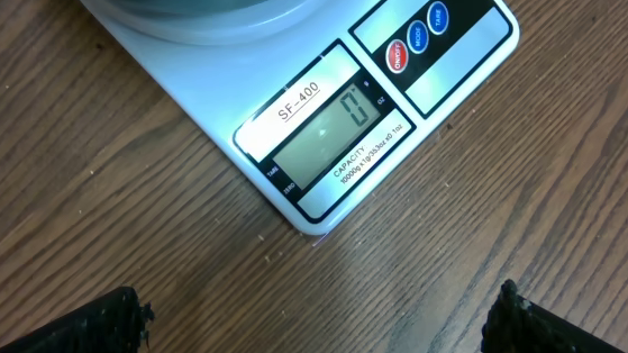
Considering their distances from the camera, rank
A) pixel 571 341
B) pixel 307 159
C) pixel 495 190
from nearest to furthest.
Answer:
1. pixel 571 341
2. pixel 307 159
3. pixel 495 190

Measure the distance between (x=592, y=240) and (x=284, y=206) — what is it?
164 millimetres

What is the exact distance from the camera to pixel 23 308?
169 millimetres

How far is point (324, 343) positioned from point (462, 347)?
0.07 m

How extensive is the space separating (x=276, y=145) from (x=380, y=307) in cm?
9.4

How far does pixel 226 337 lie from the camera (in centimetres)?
17.3

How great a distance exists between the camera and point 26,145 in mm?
176

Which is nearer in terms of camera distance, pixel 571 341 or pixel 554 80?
pixel 571 341

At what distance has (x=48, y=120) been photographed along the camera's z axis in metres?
0.18

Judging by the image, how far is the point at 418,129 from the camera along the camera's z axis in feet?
0.56

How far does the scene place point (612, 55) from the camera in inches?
7.77

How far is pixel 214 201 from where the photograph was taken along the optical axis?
0.584 feet

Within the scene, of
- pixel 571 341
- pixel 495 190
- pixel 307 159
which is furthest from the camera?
pixel 495 190

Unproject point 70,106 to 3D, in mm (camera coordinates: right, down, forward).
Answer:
(-118, -34, 178)

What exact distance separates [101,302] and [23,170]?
0.435 feet

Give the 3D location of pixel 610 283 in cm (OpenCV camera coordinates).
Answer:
(15.7, 5.7, 18.6)

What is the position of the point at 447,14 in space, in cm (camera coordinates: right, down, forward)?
(6.4, -7.8, 17.4)

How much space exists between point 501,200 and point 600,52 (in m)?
0.10

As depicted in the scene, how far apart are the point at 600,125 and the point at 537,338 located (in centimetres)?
17.1

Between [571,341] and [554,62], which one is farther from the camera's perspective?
[554,62]

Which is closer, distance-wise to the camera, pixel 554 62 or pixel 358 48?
pixel 358 48

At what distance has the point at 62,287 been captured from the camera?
171mm

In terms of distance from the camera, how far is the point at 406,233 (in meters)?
0.18
